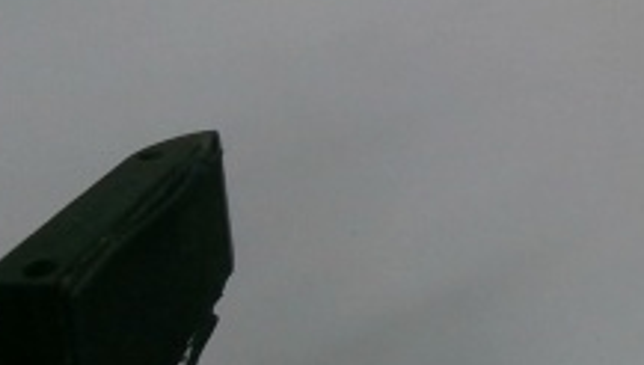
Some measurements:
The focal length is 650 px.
range to the surface at 538,301: 174 millimetres
range to the surface at 63,229: 74 millimetres
the surface at 117,351 z-depth: 73 millimetres
the surface at 333,351 depth (from camera): 167 millimetres
the surface at 544,212 observed depth: 191 millimetres
the surface at 304,140 distance from viewpoint: 209 millimetres
depth at the surface at 87,120: 214 millimetres
